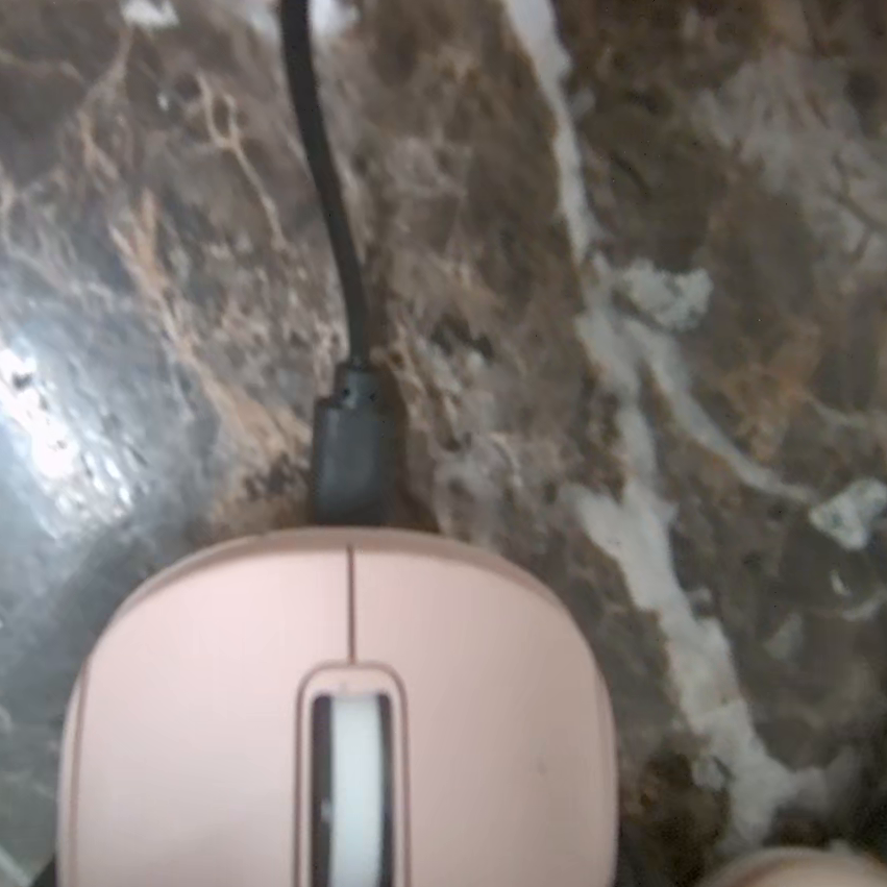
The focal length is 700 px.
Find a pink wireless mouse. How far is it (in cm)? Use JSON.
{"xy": [342, 739], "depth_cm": 6.7}
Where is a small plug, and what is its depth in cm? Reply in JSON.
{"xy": [349, 417], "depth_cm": 8.5}
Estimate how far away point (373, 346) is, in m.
0.09
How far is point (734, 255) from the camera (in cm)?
8.6
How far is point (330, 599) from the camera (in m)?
0.07
